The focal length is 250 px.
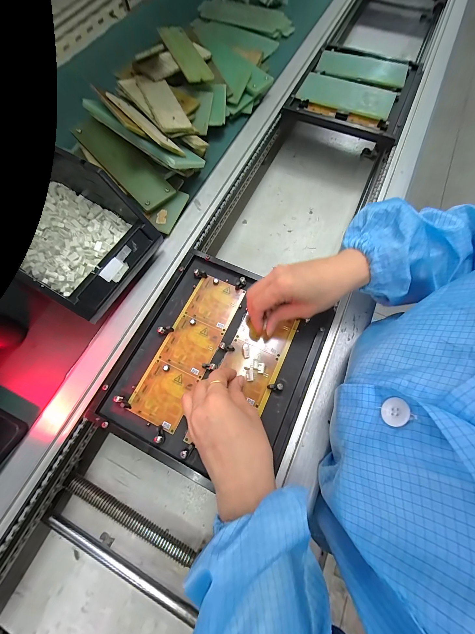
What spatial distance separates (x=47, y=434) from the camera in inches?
11.69

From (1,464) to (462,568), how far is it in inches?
16.63

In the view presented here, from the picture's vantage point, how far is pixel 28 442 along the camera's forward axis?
0.288 metres

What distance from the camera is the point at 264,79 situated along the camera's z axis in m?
0.487

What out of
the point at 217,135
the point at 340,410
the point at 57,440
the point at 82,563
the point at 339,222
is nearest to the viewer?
the point at 340,410

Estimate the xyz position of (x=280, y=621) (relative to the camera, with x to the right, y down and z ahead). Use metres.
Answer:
(0.030, 0.210, 0.169)

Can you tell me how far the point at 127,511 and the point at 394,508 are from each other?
1.107 feet

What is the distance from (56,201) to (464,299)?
1.612ft

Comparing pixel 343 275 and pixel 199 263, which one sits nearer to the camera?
pixel 343 275

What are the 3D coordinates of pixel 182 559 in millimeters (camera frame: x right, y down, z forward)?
(-71, 309, 313)

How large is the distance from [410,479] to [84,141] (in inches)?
22.10

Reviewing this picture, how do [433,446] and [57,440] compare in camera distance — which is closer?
[433,446]

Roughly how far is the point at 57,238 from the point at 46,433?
25.1 centimetres

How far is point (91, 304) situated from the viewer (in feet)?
1.006

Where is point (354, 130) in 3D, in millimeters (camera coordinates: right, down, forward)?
(225, -358, 471)

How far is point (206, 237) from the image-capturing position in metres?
0.413

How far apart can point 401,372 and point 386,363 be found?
0.053ft

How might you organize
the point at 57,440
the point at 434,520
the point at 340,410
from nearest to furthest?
the point at 434,520 → the point at 340,410 → the point at 57,440

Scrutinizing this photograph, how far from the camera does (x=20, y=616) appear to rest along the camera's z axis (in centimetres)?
31.8

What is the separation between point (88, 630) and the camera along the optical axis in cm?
31.6

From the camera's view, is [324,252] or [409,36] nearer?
[324,252]

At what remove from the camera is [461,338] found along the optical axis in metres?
0.180

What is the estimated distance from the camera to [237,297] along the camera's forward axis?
1.184 feet
